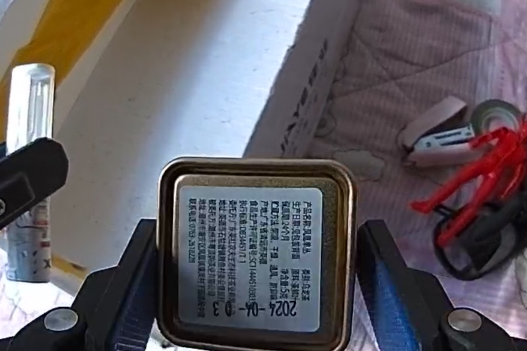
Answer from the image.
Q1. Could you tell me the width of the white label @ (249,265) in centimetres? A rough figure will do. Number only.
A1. 3

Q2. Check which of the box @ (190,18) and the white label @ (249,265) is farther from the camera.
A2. box

